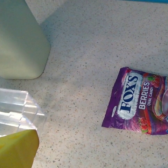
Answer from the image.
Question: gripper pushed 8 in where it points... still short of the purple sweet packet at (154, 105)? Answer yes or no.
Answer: no

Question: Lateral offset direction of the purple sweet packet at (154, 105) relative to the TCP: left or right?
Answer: right

